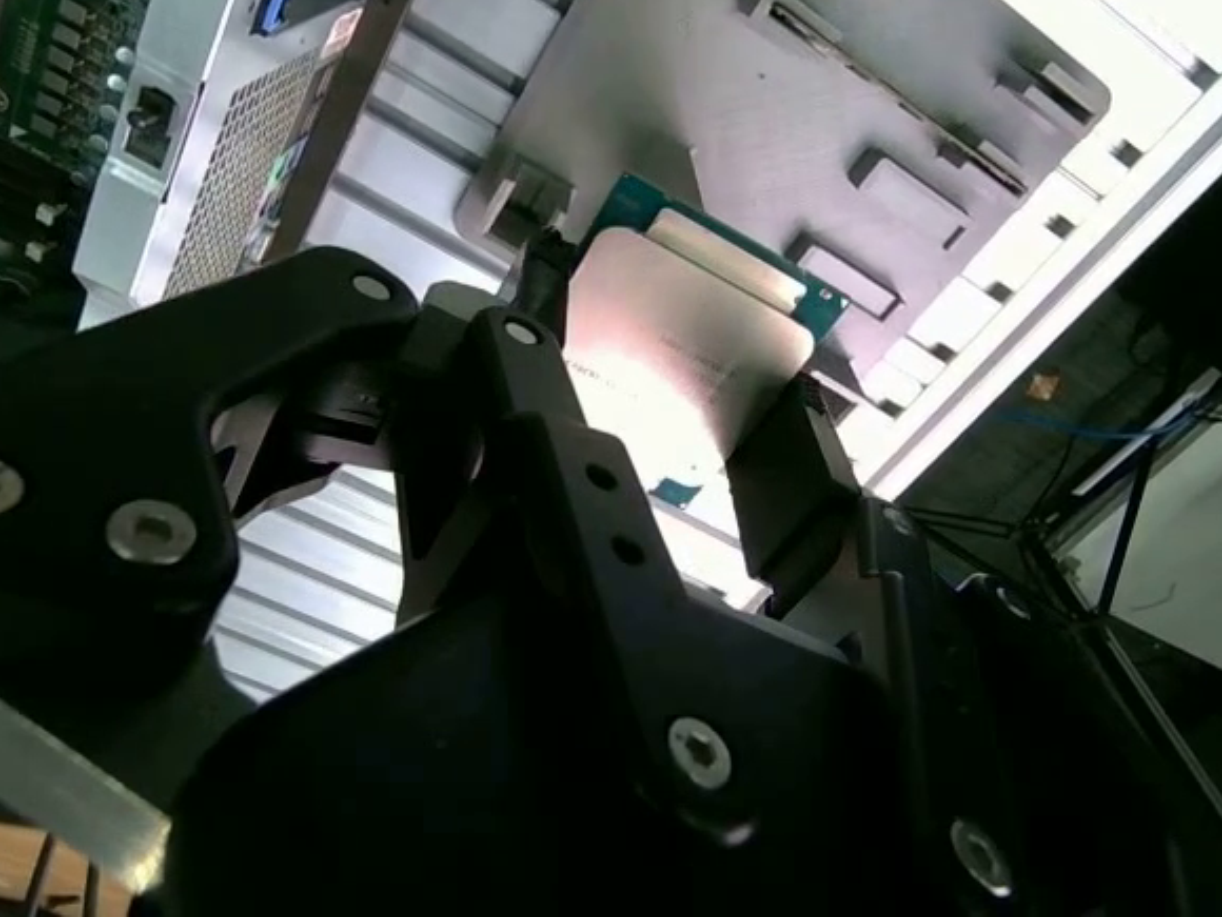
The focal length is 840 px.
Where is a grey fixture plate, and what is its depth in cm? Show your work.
Location: (668, 79)
Endpoints: (569, 12), (982, 245)
Apparent size = √((982 - 569)² + (245 - 12)²) = 474 px
Actual size ≈ 21.4 cm
Distance from the camera = focal length · actual size / apparent size = 840 · 21.4 / 474 = 37.9 cm
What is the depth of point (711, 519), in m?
0.49
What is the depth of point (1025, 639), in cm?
10.7
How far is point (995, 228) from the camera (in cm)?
38.3
